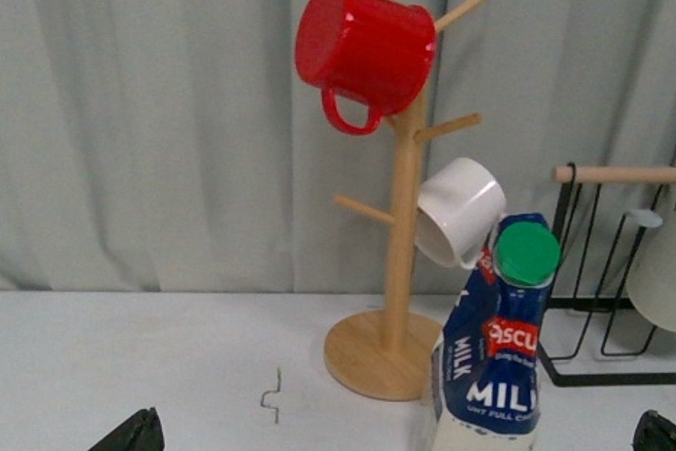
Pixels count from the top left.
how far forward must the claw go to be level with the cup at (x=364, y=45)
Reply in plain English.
Looks like 0.295 m.
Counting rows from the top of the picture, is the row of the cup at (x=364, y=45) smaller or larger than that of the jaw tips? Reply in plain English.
The row number is smaller for the cup at (x=364, y=45).
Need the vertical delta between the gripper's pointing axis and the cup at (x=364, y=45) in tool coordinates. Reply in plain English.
That's 0.026 m up, gripper frame.
